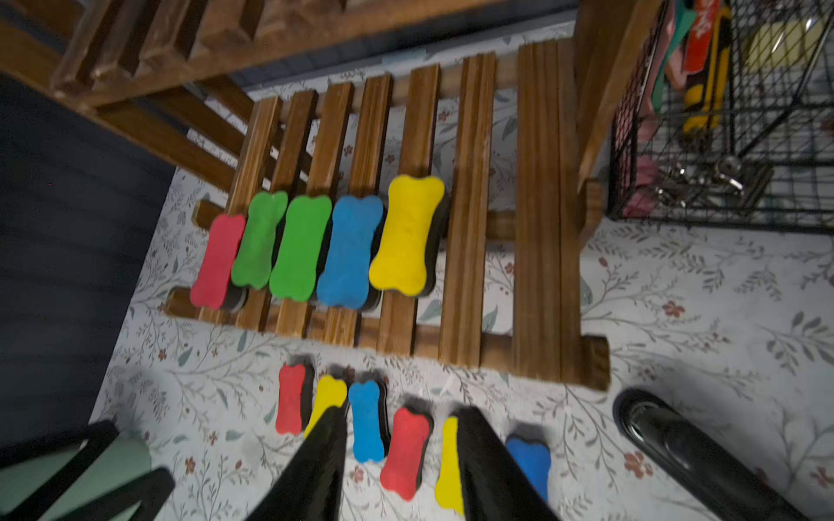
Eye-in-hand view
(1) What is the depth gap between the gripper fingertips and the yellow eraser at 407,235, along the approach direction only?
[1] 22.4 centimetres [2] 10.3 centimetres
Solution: [2]
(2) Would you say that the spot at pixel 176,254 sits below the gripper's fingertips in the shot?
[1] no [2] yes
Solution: [1]
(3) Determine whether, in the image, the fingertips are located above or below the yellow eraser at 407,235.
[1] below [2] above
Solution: [1]
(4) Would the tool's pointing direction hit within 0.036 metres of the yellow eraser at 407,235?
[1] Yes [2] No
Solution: [1]
